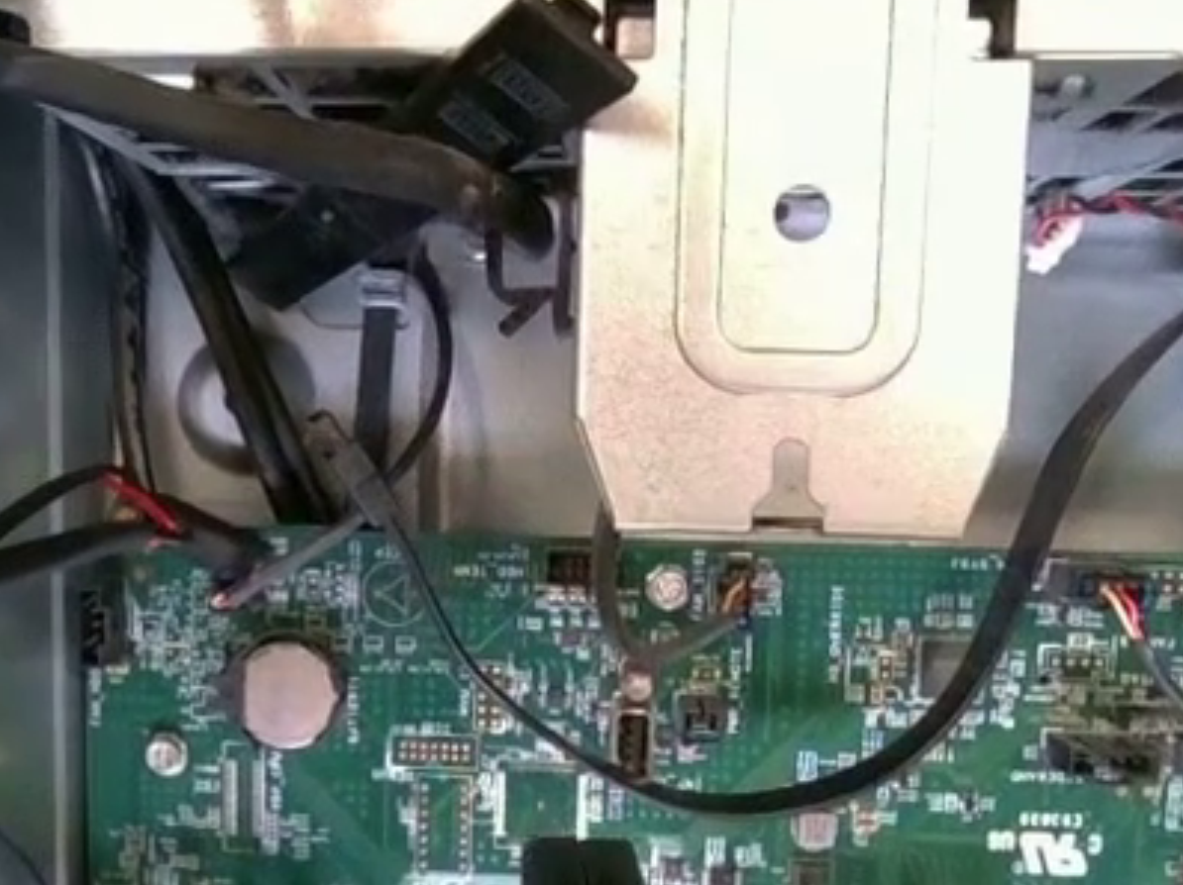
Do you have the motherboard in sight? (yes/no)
yes
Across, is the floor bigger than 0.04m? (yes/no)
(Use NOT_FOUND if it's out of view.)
NOT_FOUND
